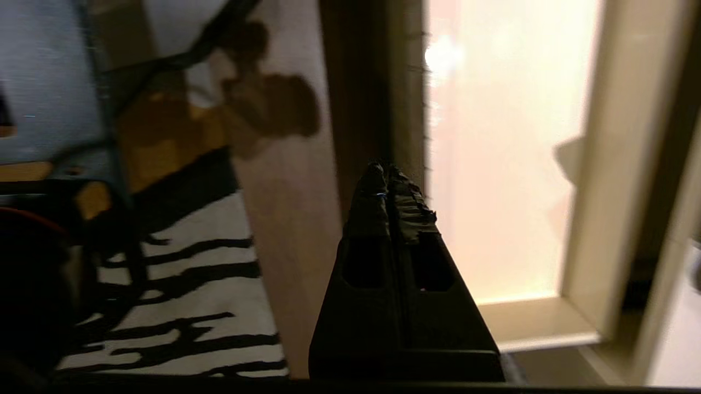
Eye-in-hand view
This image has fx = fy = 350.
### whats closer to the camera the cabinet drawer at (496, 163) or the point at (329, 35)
The cabinet drawer at (496, 163)

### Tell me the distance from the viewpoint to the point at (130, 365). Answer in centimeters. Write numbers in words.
Seventy-seven centimetres

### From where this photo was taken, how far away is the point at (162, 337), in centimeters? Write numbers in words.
Seventy-six centimetres

